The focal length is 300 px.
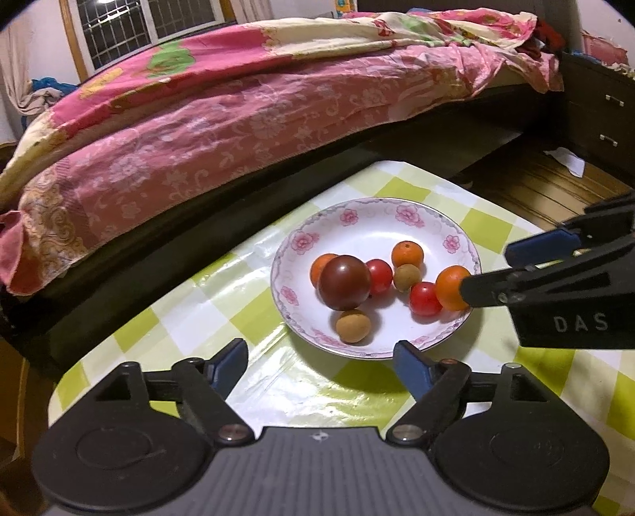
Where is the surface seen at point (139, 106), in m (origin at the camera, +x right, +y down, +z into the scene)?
(-0.200, -0.188, 0.243)

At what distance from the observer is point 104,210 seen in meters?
0.238

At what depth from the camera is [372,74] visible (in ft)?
1.103

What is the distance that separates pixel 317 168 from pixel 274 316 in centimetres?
19.5

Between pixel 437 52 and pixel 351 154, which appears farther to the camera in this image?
pixel 437 52

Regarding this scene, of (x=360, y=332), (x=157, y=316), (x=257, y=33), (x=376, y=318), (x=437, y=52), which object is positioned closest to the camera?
(x=360, y=332)

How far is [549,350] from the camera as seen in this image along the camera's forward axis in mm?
190

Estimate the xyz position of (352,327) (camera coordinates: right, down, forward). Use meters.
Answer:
(0.024, 0.038, 0.211)

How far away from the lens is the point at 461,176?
2.726ft

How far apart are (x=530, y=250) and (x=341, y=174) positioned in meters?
0.276

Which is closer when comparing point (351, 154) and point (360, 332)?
point (360, 332)

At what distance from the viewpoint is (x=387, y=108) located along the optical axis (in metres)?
0.367

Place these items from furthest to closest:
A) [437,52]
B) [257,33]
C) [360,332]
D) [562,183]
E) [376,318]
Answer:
1. [562,183]
2. [437,52]
3. [257,33]
4. [376,318]
5. [360,332]

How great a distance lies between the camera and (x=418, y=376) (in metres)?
0.112

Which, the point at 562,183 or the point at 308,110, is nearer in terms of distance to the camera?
the point at 308,110

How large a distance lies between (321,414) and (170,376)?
139 mm

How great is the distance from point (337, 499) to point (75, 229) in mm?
330

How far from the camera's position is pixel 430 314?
21.8 cm

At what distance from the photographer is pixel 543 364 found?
0.180 meters

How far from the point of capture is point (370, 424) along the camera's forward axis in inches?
7.35

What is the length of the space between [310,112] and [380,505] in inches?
14.42

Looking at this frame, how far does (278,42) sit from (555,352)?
49.2cm

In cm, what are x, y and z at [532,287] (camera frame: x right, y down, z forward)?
(7.7, 0.4, 8.6)
